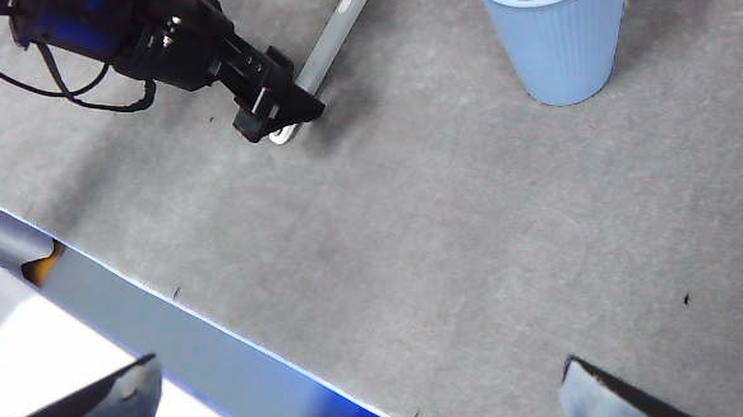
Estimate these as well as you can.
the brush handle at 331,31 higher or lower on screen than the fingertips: Higher
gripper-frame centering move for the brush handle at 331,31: Left: 2.6 centimetres; up: 7.5 centimetres
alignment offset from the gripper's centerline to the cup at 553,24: Right: 9.6 centimetres; up: 7.7 centimetres
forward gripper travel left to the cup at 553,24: 20.1 centimetres
